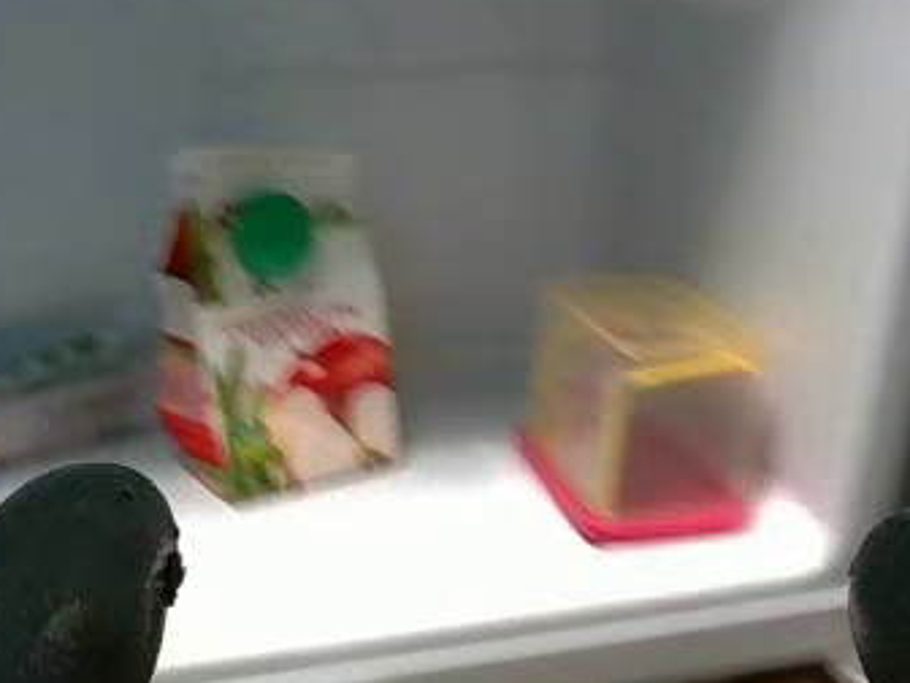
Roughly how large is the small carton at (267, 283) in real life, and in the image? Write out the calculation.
Physical size ≈ 11.8 cm
Opposite edges: (256, 150), (284, 488)
Size in pixels = √((284 − 256)² + (488 − 150)²) = 339 px
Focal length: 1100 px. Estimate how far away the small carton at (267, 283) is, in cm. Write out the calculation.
Distance from the camera = focal length × physical size / size in pixels = 1100 × 11.8 / 339 = 38.3 cm
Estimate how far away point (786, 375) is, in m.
0.373
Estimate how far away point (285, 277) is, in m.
0.375
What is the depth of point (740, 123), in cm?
38.2
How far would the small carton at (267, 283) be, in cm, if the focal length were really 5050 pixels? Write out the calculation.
Distance from the camera = focal length × physical size / size in pixels = 5050 × 11.8 / 339 = 175.8 cm
